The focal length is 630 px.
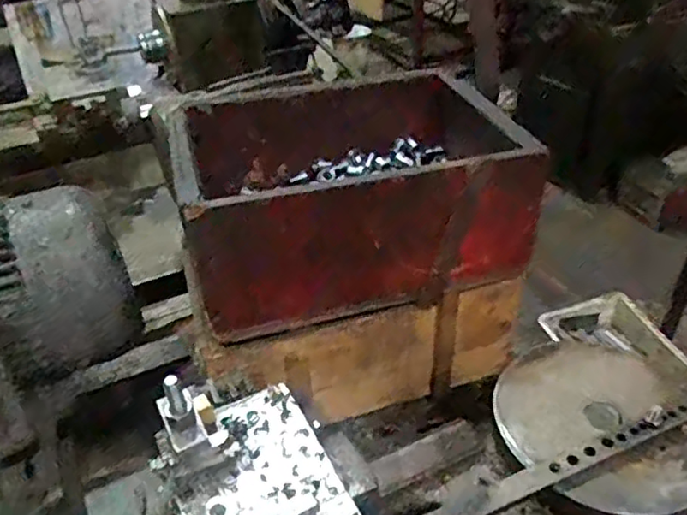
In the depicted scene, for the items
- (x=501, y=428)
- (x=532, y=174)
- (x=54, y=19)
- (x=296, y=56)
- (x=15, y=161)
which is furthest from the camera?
(x=54, y=19)

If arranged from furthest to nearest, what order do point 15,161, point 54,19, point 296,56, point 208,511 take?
point 54,19, point 296,56, point 15,161, point 208,511

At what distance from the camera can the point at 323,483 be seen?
1.503 ft

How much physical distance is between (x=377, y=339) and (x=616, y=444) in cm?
26.1

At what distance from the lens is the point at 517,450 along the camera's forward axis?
54.1 cm

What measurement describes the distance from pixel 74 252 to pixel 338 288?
0.850 feet

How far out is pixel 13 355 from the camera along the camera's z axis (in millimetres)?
602

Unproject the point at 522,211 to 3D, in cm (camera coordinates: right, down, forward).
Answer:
(18.6, -4.8, 64.9)

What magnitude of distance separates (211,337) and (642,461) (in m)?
0.41

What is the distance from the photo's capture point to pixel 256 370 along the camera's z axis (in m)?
0.64

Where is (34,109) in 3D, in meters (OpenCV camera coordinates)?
(-0.616, -0.297, 1.247)

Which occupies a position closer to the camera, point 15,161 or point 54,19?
point 15,161

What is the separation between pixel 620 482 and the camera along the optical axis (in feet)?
1.69

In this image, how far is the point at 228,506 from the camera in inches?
17.68

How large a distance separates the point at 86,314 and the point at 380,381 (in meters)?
0.33

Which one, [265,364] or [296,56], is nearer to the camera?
[265,364]

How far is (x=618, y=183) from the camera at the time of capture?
266.7cm

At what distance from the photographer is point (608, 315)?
0.83 meters

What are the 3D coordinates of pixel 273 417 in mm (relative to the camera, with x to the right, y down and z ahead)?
(-57, 130, 510)

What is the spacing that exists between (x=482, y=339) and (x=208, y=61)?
830 mm

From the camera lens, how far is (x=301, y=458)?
480mm

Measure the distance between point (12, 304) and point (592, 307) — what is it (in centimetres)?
68.4

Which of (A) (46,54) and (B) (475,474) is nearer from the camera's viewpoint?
(B) (475,474)
